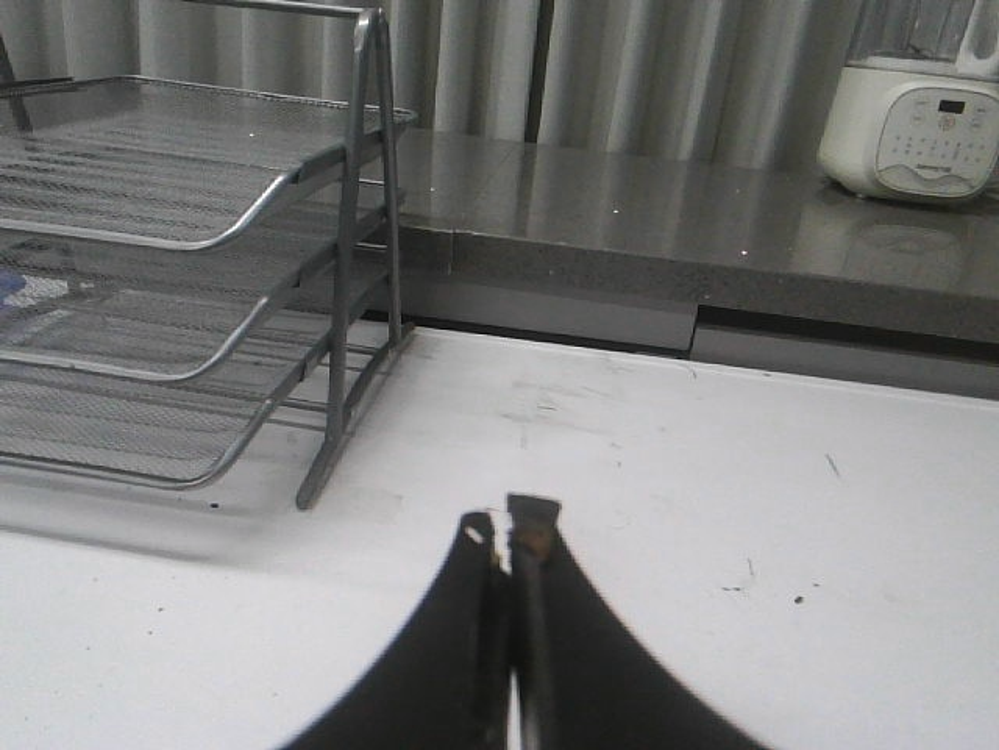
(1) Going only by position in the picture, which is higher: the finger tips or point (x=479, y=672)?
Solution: the finger tips
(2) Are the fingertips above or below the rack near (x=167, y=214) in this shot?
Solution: below
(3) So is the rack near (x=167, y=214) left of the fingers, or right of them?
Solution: left
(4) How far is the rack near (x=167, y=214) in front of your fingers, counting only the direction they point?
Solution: 30.1 centimetres
